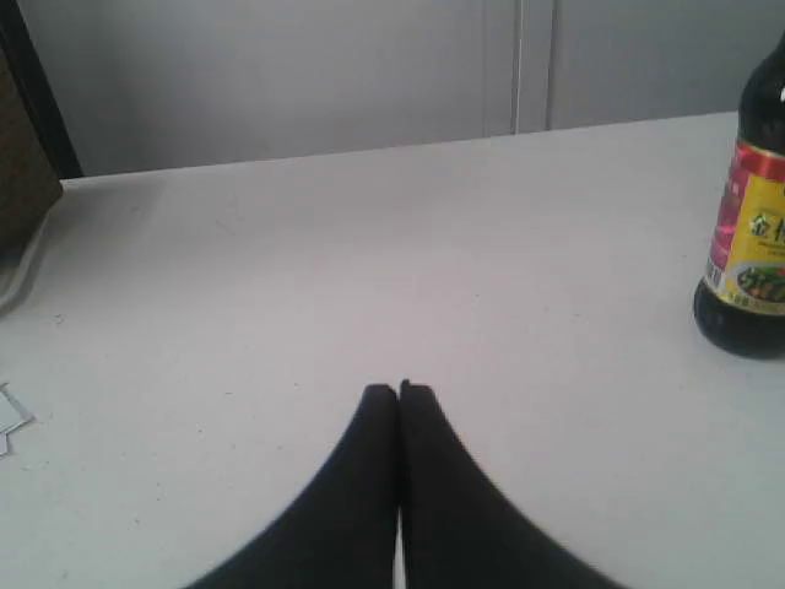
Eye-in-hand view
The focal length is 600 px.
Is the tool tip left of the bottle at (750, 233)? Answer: Yes
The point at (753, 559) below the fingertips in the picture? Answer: Yes
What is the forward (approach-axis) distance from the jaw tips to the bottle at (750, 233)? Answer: About 21.7 centimetres
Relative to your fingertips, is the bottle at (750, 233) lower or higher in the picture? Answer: Higher
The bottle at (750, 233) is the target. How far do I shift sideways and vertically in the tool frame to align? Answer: 19.4 centimetres to the right and 2.8 centimetres down
